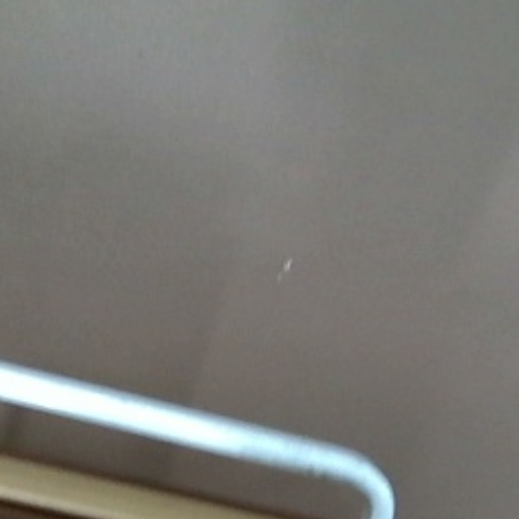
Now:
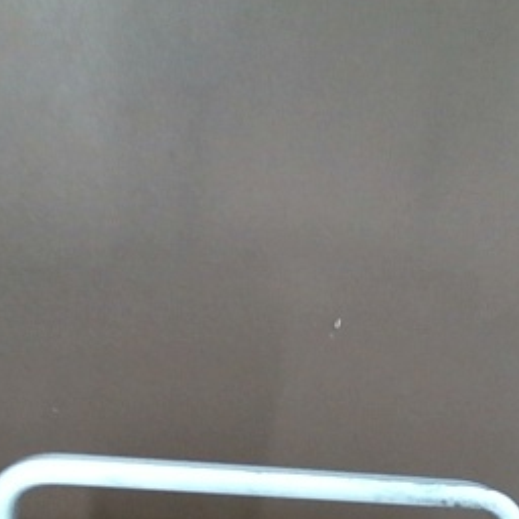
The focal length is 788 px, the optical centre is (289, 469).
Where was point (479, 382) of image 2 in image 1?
[424, 353]
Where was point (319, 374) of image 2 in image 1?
[260, 314]
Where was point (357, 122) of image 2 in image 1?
[343, 57]
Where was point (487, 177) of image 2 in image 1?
[470, 142]
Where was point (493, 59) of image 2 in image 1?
[499, 16]
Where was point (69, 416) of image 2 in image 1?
out of view
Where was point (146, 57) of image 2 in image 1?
out of view
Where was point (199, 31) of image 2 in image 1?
out of view
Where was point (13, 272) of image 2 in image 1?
out of view
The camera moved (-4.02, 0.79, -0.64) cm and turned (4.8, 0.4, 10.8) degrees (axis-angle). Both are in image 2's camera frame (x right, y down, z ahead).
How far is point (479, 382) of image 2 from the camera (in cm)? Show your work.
Same point in image 1: (424, 353)
Lens distortion: small
Corrected for the turn = (424, 353) rotated by (-4.8, -0.4, -10.8) degrees = (399, 397)
Parallax in x = 399 - 479 = -80 px
Pixels from centre = 399 - 289 = 110 px
Depth = (focal length × move right - pixels from centre × move ahead) / parallax = (788 × (-4.02) - 110 × (-0.64)) / (-80) = (-3167.76 - (-70.4)) / (-80) = -3097.36 / (-80) = 38.7 cm
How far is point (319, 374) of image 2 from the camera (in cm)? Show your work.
Same point in image 1: (260, 314)
Lens distortion: small
Corrected for the turn = (260, 314) rotated by (-4.8, -0.4, -10.8) degrees = (233, 390)
Parallax in x = 233 - 319 = -86 px
Pixels from centre = 233 - 289 = -56 px
Depth = (focal length × move right - pixels from centre × move ahead) / parallax = (788 × (-4.02) - (-56) × (-0.64)) / (-86) = (-3167.76 - 35.84) / (-86) = -3203.6 / (-86) = 37.3 cm
